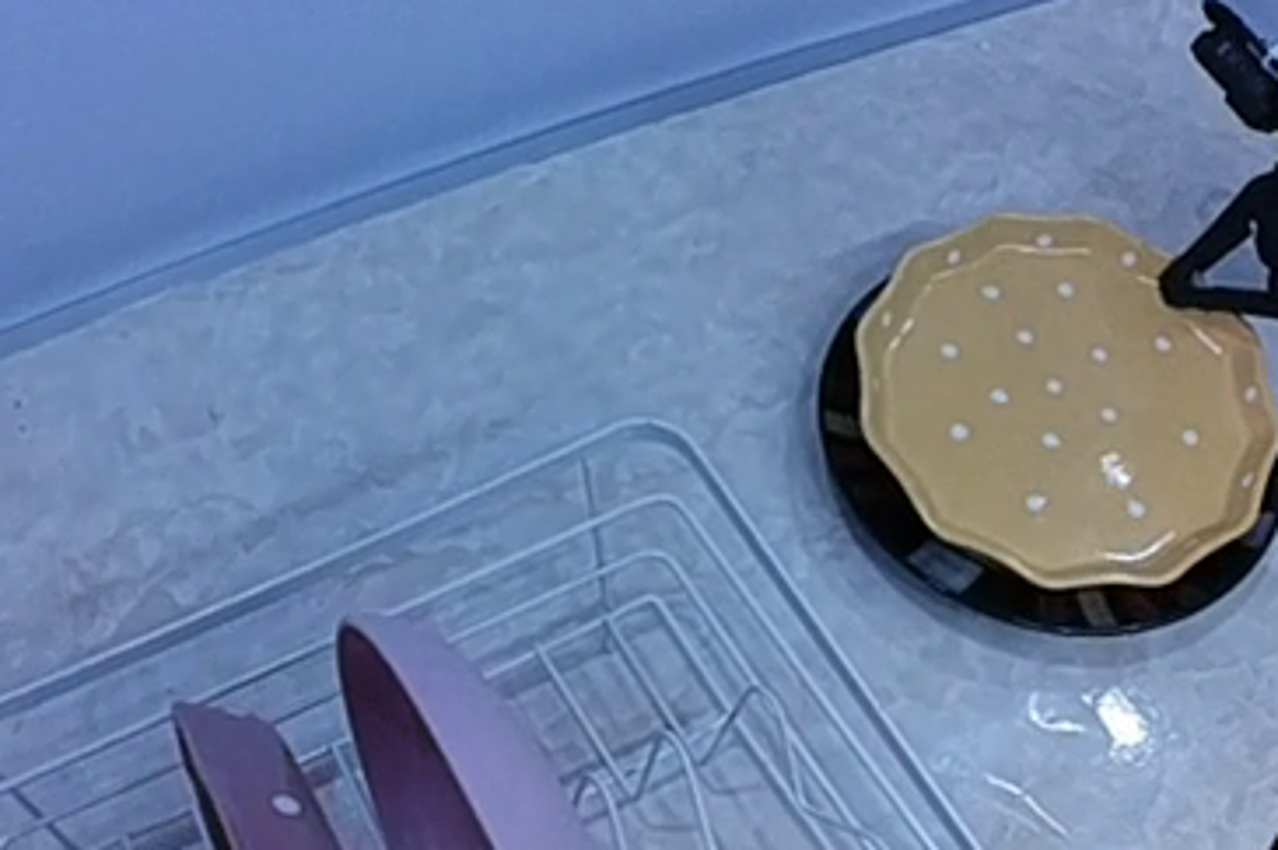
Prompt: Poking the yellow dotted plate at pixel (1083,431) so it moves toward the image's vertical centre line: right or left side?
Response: Right

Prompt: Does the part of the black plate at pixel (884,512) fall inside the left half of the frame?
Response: No

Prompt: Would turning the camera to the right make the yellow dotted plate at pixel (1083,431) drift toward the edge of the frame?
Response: No

